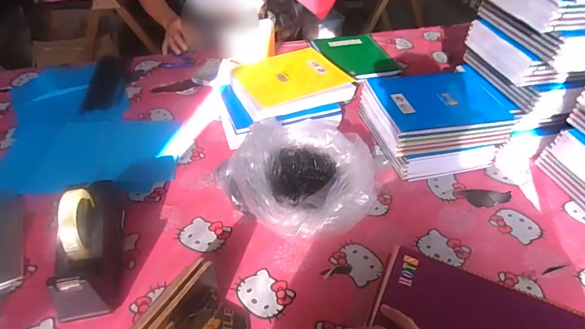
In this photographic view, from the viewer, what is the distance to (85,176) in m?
0.776

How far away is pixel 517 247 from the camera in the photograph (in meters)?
0.677

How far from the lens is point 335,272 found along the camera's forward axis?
24.46 inches

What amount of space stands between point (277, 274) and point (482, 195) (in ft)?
1.478

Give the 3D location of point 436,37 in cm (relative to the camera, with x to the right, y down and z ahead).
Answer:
(52.1, -45.8, 136.3)

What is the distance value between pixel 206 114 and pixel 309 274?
51.7 centimetres

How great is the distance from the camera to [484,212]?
2.395ft

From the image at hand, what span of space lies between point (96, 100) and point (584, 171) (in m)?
1.118

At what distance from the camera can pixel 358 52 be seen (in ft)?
3.974

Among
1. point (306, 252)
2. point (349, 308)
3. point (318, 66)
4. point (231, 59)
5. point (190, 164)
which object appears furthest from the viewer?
point (231, 59)

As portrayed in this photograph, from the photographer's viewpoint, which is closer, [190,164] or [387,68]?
[190,164]

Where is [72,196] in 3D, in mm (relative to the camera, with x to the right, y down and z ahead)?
(-340, 49, 584)

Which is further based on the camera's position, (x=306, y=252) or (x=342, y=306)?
(x=306, y=252)

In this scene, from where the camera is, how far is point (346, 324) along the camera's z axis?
0.557 metres

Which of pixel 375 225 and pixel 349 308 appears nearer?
pixel 349 308

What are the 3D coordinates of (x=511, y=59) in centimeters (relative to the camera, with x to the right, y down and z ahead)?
(44.5, -21.3, 76.9)

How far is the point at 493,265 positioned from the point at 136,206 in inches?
25.69

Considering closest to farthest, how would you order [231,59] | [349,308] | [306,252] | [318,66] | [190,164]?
[349,308] < [306,252] < [190,164] < [318,66] < [231,59]

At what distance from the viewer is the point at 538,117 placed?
80.5 centimetres

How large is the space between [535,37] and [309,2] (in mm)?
1176

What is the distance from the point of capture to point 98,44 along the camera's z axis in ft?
7.415

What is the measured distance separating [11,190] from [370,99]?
752mm

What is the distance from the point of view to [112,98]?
101.0 centimetres
